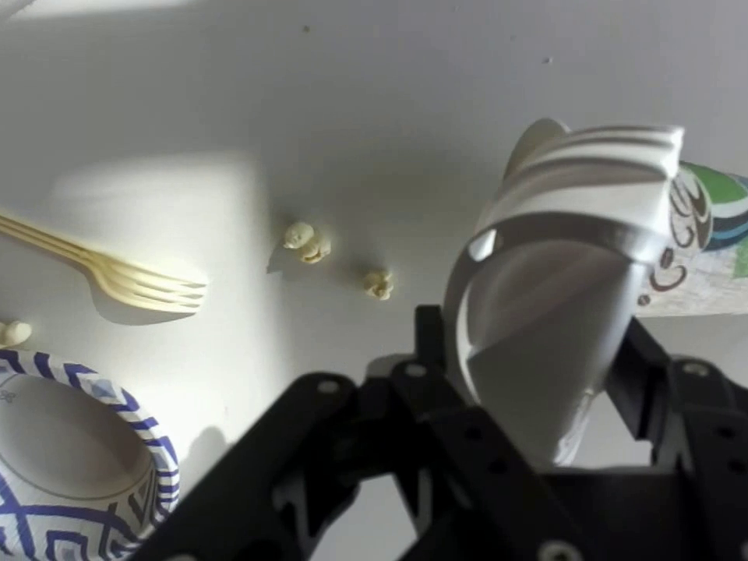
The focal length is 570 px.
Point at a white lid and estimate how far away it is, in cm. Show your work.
Pixel: (551, 312)
Opposite edges: (474, 232), (635, 309)
Size in the image = √((635 - 474)² + (309 - 232)²) = 178 px
Real size ≈ 4.4 cm
Depth = focal length · real size / size in the image = 570 · 4.4 / 178 = 14.1 cm
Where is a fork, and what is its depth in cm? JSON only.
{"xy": [131, 281], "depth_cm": 30.3}
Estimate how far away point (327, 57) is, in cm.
26.7
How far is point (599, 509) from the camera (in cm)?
8.7
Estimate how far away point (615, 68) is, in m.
0.269
